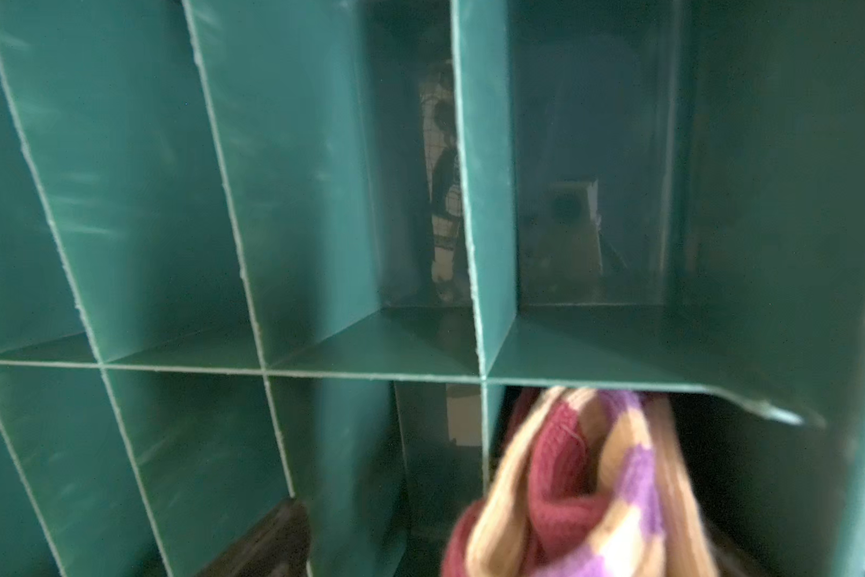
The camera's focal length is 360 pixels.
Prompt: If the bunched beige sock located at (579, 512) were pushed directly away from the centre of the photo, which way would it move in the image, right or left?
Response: right

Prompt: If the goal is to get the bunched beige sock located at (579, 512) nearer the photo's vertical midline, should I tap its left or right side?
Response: right

